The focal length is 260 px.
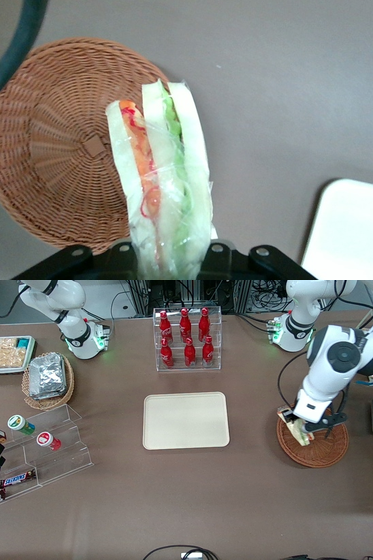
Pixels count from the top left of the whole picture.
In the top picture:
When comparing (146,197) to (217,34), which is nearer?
(146,197)

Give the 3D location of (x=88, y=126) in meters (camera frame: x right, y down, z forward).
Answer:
(-0.145, -0.020, 0.397)

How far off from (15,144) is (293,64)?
42.2cm

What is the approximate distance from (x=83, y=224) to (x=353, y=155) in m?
0.414

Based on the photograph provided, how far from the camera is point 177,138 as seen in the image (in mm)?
143

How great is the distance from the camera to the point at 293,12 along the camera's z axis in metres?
0.363

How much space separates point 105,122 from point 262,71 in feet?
0.782

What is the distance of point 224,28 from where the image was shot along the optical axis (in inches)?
14.75

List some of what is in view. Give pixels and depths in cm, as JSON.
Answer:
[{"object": "sandwich", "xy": [162, 179], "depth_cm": 13.2}, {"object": "basket", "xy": [53, 146], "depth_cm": 40.6}]

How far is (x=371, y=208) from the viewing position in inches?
14.96

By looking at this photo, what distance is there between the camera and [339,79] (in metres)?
0.367

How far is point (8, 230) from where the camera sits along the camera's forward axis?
1.459 feet

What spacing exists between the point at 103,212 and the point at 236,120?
9.66 inches

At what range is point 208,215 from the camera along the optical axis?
0.125 m

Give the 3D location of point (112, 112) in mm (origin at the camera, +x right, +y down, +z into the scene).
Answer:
(-42, -16, 152)

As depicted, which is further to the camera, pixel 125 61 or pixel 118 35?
pixel 118 35

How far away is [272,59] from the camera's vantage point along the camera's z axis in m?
0.373

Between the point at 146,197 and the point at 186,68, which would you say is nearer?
the point at 146,197
